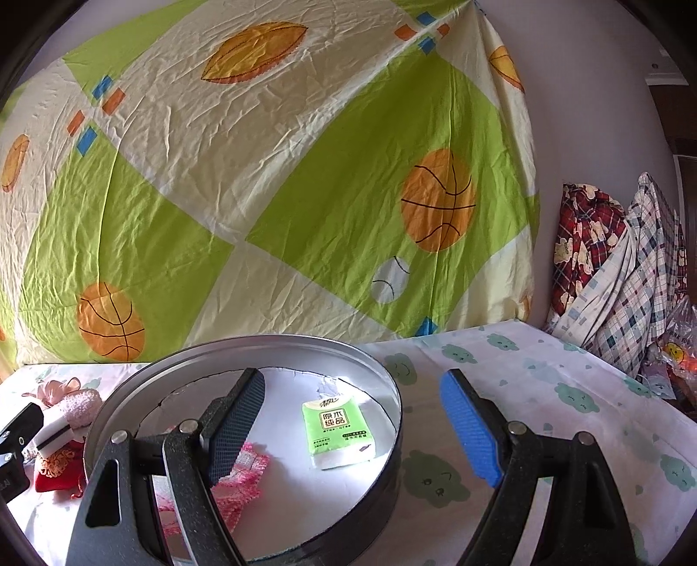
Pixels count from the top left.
How far is the green tissue pack located at <337, 428> from where the picture was taken? A rough figure will do. Spell it out. Answer: one hundred ninety-seven millimetres
Which of these two is further from the camera: the spot at pixel <343, 466>, the spot at pixel <166, 146>? Answer: the spot at pixel <166, 146>
Depth of the spot at pixel <459, 402> from the viewer? A rough figure will do. Spell it out. Answer: ninety-three millimetres
